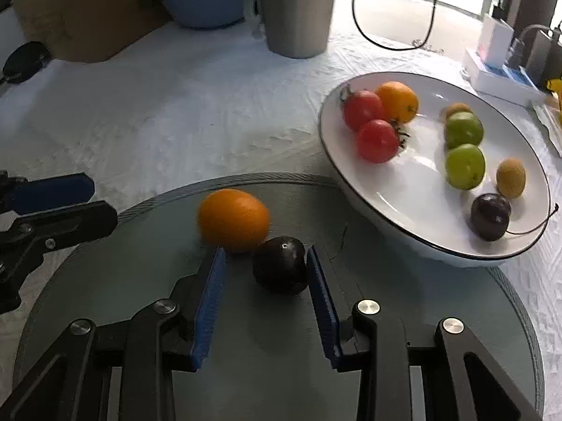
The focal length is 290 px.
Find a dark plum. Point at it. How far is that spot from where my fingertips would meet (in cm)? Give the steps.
Where the fingertips would meet: at (267, 256), depth: about 12.9 cm
Dark plum: at (281, 265), depth: about 12.0 cm
Forward = object depth - fingertip depth = 12.0 - 12.9 = -0.9 cm
Right of the fingertips: about 0.6 cm
Down from the fingertips: about 0.1 cm
Total distance = sqrt(forward^2 + right^2 + down^2) = sqrt((-0.9)^2 + 0.6^2 + 0.1^2) = 1.1 cm
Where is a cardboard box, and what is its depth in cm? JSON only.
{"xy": [90, 6], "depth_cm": 25.5}
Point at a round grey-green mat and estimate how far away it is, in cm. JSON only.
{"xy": [269, 384], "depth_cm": 10.4}
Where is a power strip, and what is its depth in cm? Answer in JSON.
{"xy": [502, 73], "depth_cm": 23.3}
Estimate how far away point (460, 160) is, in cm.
14.9
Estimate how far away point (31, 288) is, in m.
0.133
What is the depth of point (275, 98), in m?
0.242
